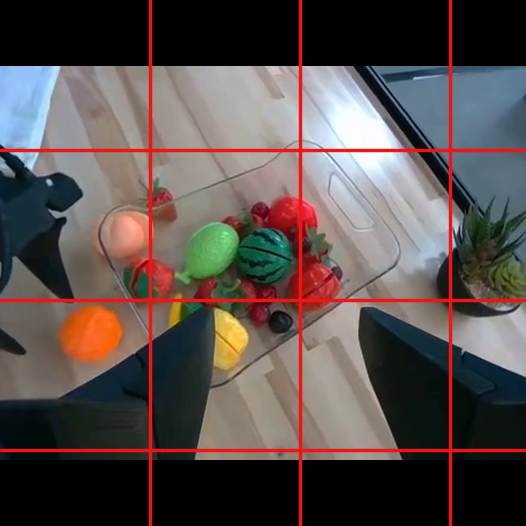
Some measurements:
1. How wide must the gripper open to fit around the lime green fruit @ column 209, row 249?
Around 5.1 cm.
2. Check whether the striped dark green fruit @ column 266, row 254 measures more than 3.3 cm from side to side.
Yes.
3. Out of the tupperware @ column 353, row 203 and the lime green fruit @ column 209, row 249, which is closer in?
The lime green fruit.
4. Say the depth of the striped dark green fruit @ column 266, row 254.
Around 37.4 cm.
